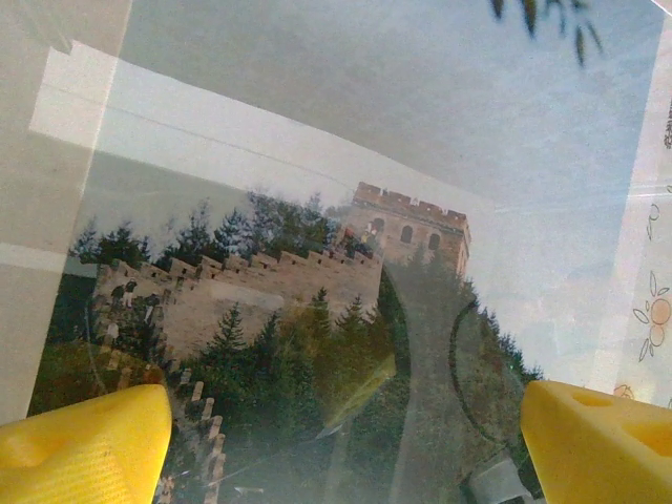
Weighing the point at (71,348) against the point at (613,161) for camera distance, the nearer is the point at (71,348).
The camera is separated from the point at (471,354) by 13.0 centimetres.
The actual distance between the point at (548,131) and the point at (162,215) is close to 12.7 centimetres.
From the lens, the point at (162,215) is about 9.4 centimetres away.
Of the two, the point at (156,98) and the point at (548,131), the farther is the point at (548,131).
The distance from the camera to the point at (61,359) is 8.8 centimetres.
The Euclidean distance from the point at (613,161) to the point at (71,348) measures 18.4 centimetres.
